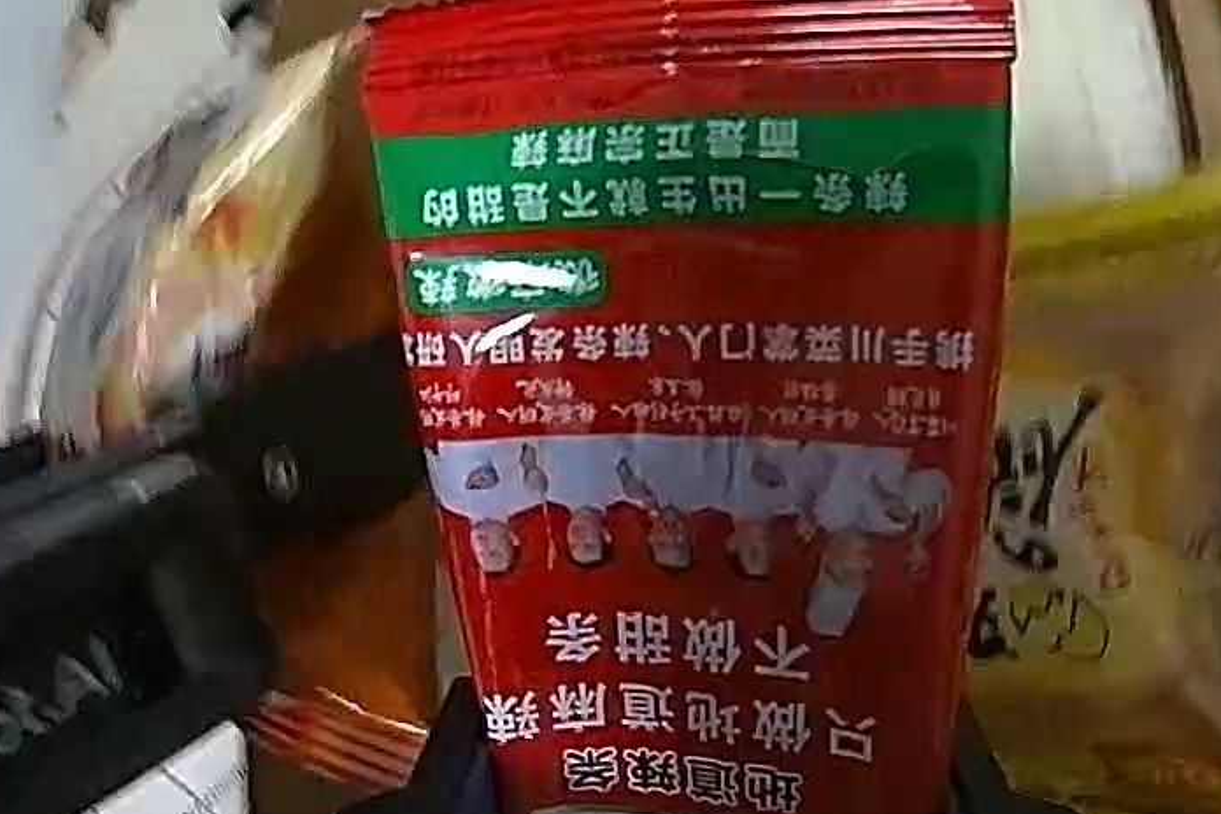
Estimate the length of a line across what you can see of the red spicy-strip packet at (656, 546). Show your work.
Physical size ~ 4.4 cm
Edges: (442, 556), (978, 533)
Size in pixels = sqrt((978 - 442)**2 + (556 - 533)**2) = 536 px
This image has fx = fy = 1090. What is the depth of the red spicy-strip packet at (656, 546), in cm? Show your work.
Depth = focal length * physical size / size in pixels = 1090 * 4.4 / 536 = 8.9 cm
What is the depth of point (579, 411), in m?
0.083
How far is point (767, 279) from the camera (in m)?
0.077
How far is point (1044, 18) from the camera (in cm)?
17.6
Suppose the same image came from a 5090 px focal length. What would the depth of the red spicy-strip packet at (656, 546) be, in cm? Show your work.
Depth = focal length * physical size / size in pixels = 5090 * 4.4 / 536 = 41.8 cm
